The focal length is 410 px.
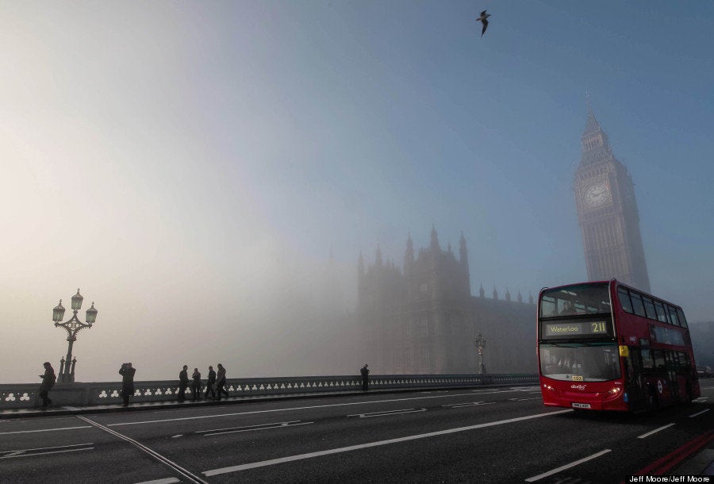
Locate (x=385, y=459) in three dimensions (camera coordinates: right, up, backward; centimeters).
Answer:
(51, -385, -735)

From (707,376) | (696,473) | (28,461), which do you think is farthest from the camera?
(707,376)

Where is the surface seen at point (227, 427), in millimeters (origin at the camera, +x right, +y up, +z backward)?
(-3529, -5040, -11258)

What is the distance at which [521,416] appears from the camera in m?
12.8

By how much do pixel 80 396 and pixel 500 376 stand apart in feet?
110

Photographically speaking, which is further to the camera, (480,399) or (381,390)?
(381,390)

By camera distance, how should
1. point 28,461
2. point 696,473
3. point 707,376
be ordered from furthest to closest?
1. point 707,376
2. point 28,461
3. point 696,473

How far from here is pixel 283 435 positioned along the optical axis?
9.79 metres

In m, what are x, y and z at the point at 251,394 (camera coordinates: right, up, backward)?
(-5.84, -8.43, -22.83)

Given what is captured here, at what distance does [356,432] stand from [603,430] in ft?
20.8

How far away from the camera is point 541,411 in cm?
1430

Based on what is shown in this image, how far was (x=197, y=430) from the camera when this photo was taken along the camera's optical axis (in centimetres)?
1084

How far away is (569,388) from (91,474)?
40.0 feet

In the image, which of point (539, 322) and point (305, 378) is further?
point (305, 378)

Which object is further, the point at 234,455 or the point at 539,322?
the point at 539,322

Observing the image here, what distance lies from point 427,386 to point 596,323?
20486 millimetres

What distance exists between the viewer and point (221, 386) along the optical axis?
2112 centimetres

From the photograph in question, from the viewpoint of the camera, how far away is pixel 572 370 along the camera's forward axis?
12617 mm

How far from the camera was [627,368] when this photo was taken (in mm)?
11984

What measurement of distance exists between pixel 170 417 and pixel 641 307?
16503 mm

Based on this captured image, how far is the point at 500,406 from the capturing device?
16.0 meters

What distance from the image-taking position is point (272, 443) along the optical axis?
8852 mm

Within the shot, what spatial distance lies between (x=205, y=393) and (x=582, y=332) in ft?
62.8
